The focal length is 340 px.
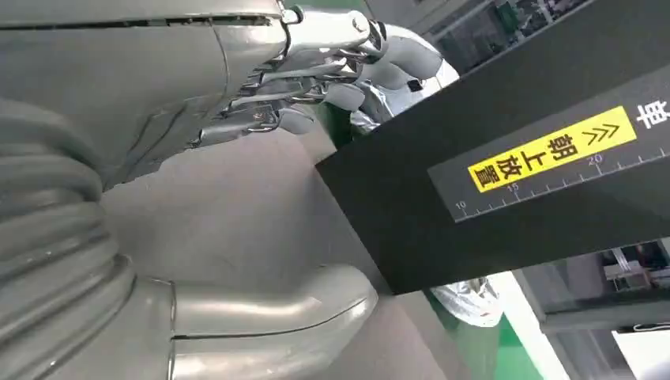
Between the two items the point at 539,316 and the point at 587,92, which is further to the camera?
the point at 539,316

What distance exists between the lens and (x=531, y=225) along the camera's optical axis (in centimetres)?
25.9

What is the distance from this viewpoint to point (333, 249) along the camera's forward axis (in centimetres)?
31.2

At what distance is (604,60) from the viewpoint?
20.1cm

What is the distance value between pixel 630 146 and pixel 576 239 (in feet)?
0.239

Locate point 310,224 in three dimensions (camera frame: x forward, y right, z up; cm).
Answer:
(30.3, -2.0, -2.8)

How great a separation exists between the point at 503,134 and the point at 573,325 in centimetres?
283.7

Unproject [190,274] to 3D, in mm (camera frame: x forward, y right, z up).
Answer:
(206, -87, -49)

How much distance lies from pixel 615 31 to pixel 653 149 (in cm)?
7.5

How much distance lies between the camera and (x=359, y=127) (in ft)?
1.480

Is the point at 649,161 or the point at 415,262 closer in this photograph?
the point at 649,161

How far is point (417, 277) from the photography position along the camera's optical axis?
1.085 ft

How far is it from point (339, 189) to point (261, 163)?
86 mm

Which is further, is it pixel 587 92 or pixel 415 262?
pixel 415 262

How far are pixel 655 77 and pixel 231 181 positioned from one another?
27.1 cm

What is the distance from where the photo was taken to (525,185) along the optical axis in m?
0.250

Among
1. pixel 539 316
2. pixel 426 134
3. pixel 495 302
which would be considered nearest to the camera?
pixel 426 134

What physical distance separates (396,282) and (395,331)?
0.047 metres

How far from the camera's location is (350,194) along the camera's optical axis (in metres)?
0.331

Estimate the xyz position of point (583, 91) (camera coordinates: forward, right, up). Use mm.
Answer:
(211, 155, 63)

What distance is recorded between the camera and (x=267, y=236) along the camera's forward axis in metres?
0.261

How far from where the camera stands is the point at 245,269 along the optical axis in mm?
236

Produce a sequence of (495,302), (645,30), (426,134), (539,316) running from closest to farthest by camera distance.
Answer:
(645,30) < (426,134) < (495,302) < (539,316)
